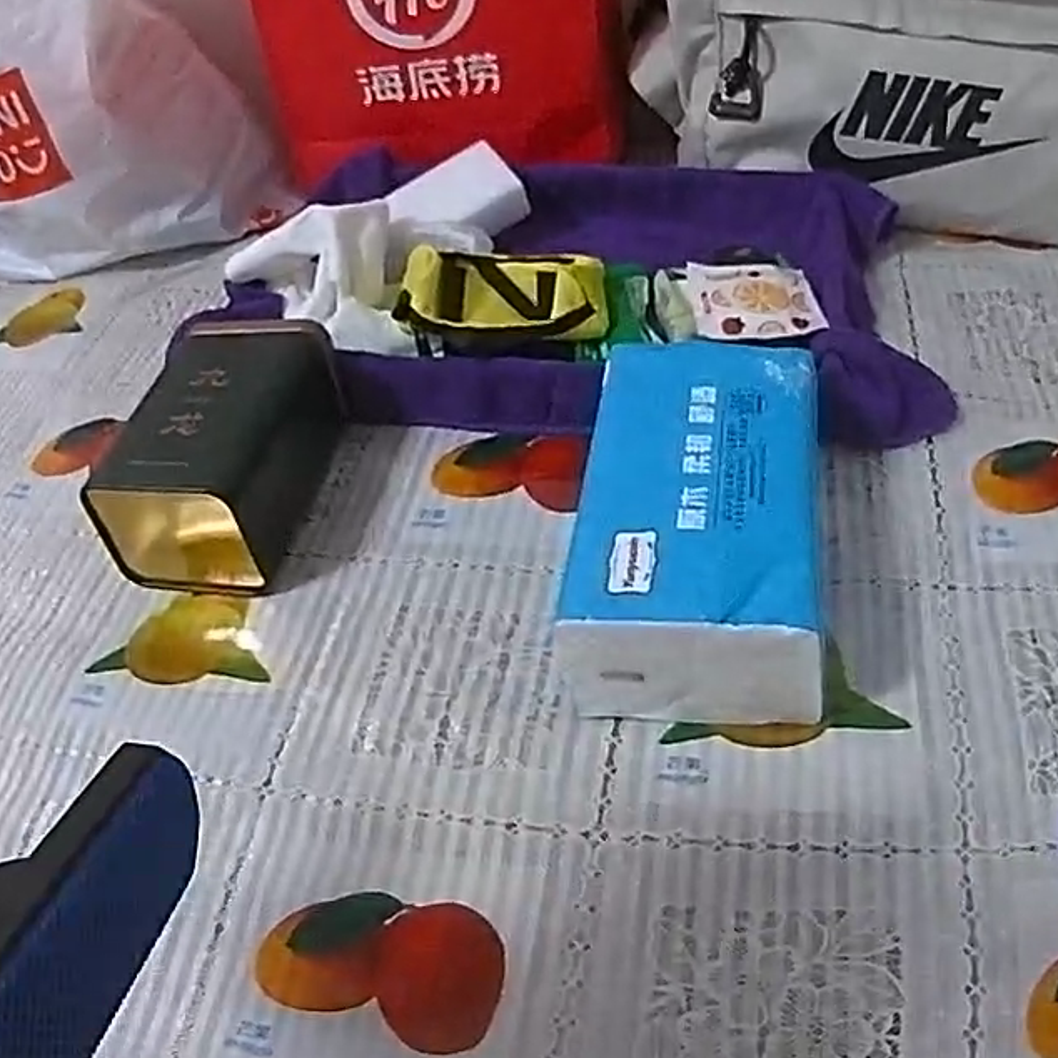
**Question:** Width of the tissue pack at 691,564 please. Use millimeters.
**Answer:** 84 millimeters.

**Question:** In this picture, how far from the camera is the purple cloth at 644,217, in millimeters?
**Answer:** 619 millimeters.

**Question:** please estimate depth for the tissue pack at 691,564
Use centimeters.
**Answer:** 34.0 centimeters.

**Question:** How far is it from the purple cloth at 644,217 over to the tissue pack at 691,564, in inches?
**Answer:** 13.2 inches.

